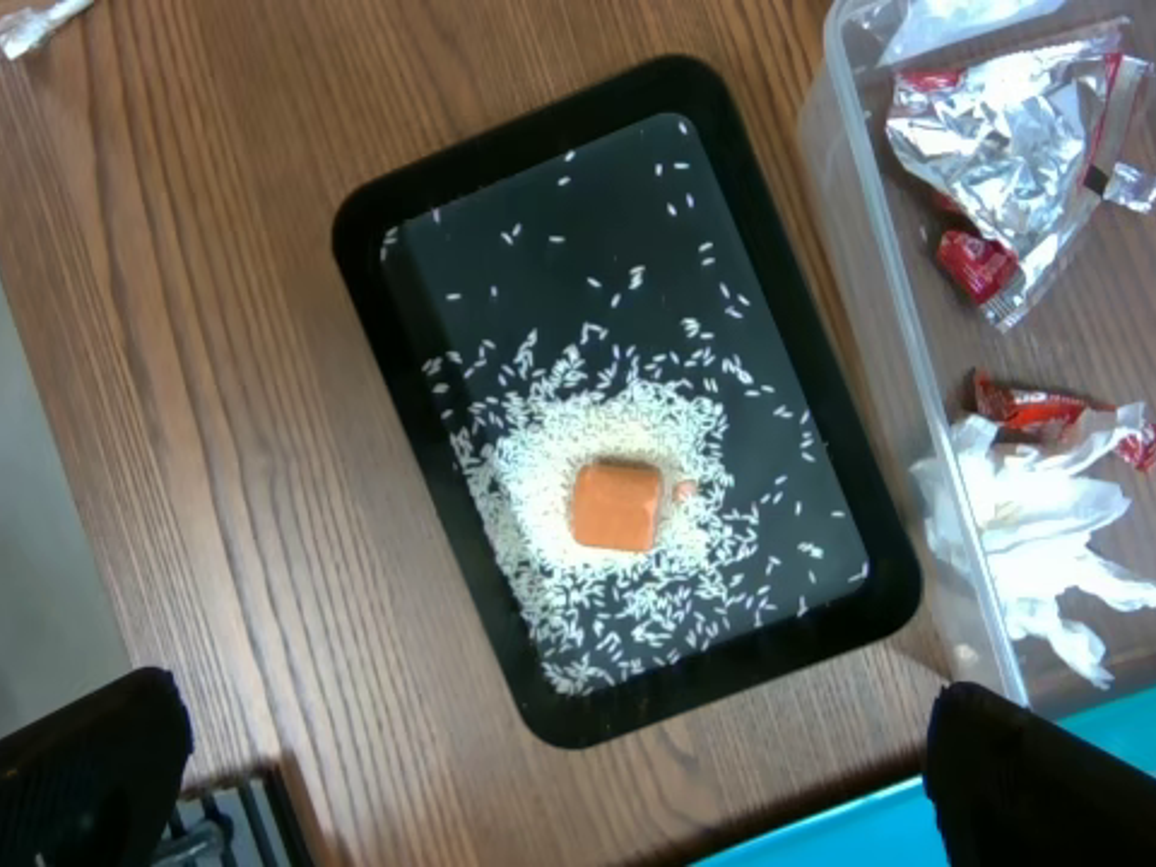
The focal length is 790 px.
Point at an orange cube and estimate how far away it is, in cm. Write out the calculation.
Pixel: (615, 504)
Edge pixels: (608, 547), (623, 460)
Apparent size = √((623 - 608)² + (547 - 460)²) = 88 px
Actual size ≈ 4.1 cm
Distance from the camera = focal length · actual size / apparent size = 790 · 4.1 / 88 = 36.8 cm
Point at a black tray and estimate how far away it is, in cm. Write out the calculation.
Pixel: (798, 651)
Edge pixels: (510, 121), (739, 691)
Apparent size = √((739 - 510)² + (691 - 121)²) = 614 px
Actual size ≈ 29.2 cm
Distance from the camera = focal length · actual size / apparent size = 790 · 29.2 / 614 = 37.6 cm
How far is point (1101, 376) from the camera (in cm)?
36.2
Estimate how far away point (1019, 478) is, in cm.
32.5
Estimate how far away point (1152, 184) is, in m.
0.343
